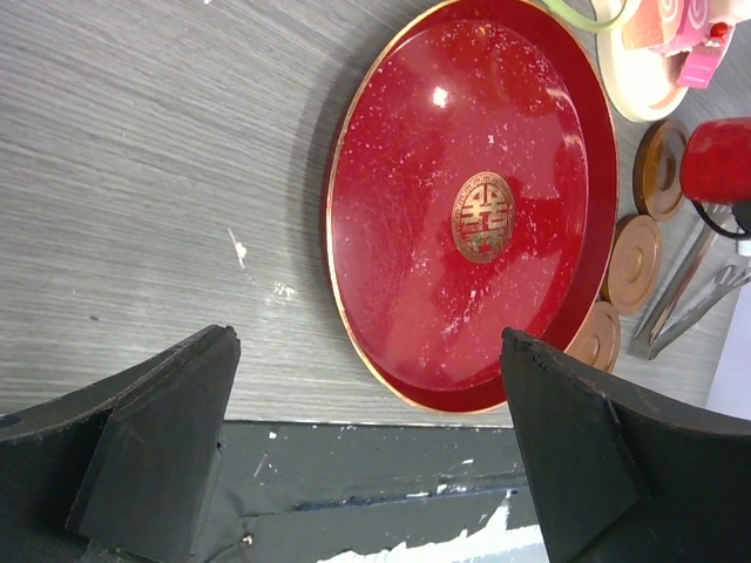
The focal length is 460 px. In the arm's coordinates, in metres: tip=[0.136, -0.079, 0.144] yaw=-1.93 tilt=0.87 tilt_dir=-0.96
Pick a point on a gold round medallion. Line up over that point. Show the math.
Gold round medallion: at (484, 216)
Where the gripper would land: (234, 277)
Offset right in the image: about 0.194 m
Offset up in the image: about 0.029 m
Image right, in the arm's axes = (cos(yaw), sin(yaw)) = (cos(-1.93), sin(-1.93)) = (-0.352, -0.936)
Image up, in the arm's axes = (-sin(yaw), cos(yaw)) = (0.936, -0.352)
Move = offset right * image right + offset up * image up = 0.194 * (-0.352, -0.936) + 0.029 * (0.936, -0.352) = (-0.041, -0.192) m
Target = tip + move = (0.136, -0.079) + (-0.041, -0.192) = (0.095, -0.271) m
Length of the move = sqrt((-0.041)^2 + (-0.192)^2) = 0.196 m
Already lined up (within 0.02 m)? 0.196 >= 0.02, so no
